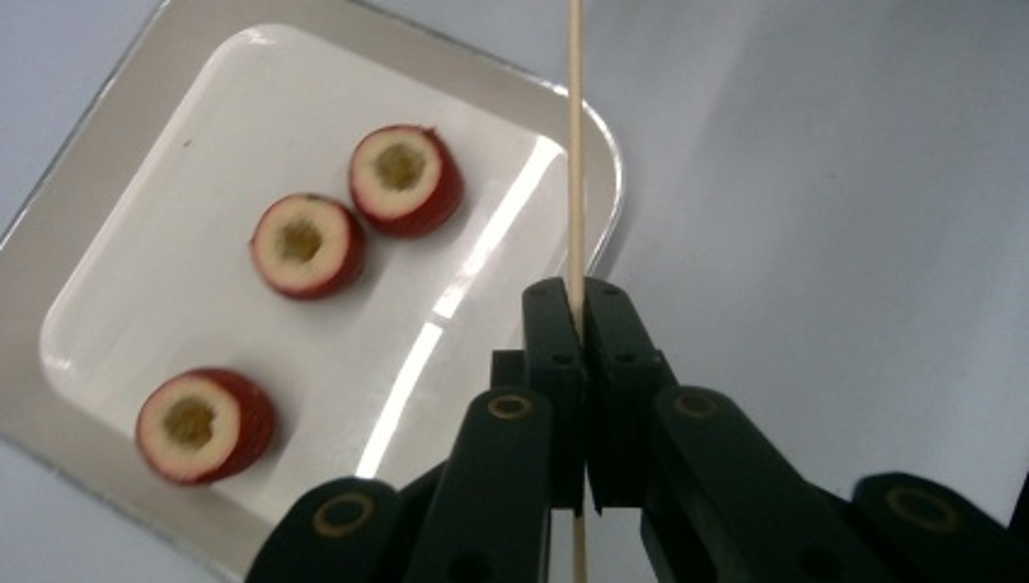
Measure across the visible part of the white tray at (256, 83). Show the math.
True size ≈ 15.0 cm
Edge pixels: (127, 512), (421, 32)
Size in the image = √((421 - 127)² + (512 - 32)²) = 563 px
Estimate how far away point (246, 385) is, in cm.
14.0
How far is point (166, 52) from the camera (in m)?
0.160
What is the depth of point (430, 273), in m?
0.154
